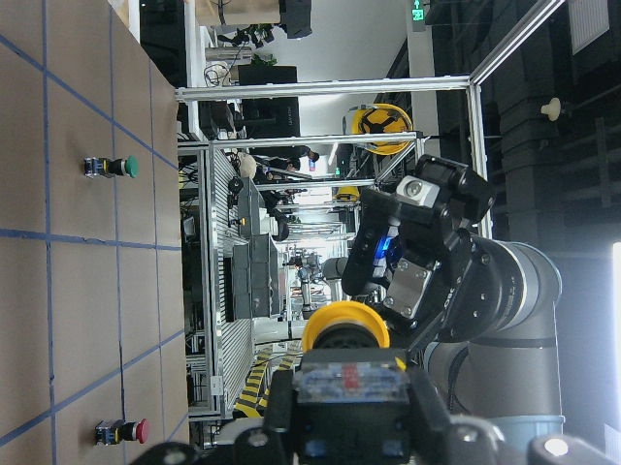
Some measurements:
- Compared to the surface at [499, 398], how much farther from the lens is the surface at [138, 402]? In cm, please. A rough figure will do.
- about 56 cm
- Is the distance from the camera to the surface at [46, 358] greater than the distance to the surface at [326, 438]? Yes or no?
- yes
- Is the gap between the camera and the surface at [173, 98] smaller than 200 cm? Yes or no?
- yes
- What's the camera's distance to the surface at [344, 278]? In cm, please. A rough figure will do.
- about 31 cm
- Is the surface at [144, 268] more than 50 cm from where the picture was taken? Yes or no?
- yes
